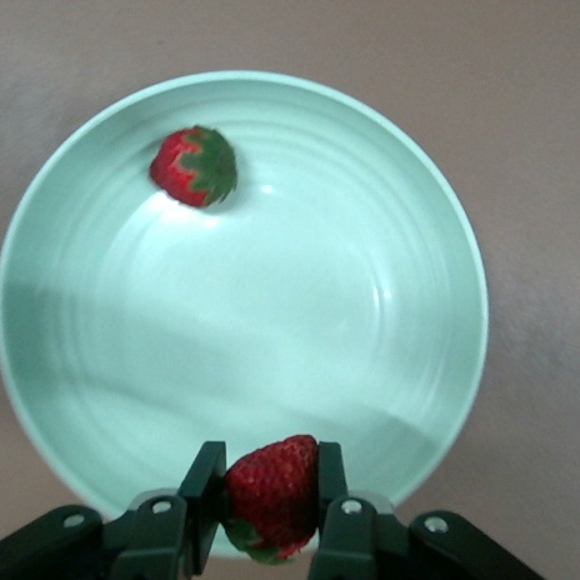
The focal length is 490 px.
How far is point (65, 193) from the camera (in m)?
0.194
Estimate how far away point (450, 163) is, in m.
0.212
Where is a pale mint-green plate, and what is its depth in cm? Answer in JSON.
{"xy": [314, 305], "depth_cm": 21.7}
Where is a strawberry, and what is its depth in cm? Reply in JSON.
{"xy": [191, 168], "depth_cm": 18.1}
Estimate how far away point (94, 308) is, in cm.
21.4
